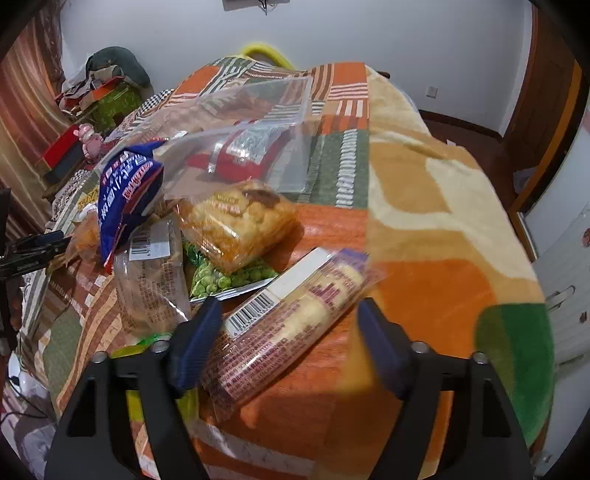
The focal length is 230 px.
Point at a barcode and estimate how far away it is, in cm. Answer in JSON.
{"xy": [252, 312], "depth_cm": 11.2}
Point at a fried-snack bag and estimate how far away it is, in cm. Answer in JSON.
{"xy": [236, 225], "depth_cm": 12.3}
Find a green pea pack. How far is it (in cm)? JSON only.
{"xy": [229, 277], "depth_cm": 13.7}
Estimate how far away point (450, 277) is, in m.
0.130
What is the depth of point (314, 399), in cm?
9.7
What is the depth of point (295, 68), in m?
1.207
